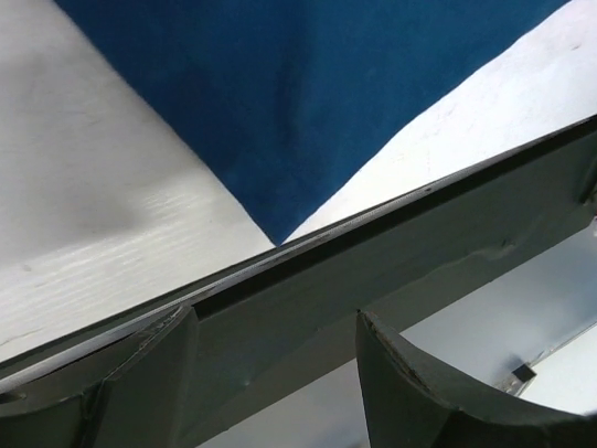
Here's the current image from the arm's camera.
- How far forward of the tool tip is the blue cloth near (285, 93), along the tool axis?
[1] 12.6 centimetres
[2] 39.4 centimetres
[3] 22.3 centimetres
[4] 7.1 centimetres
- [4]
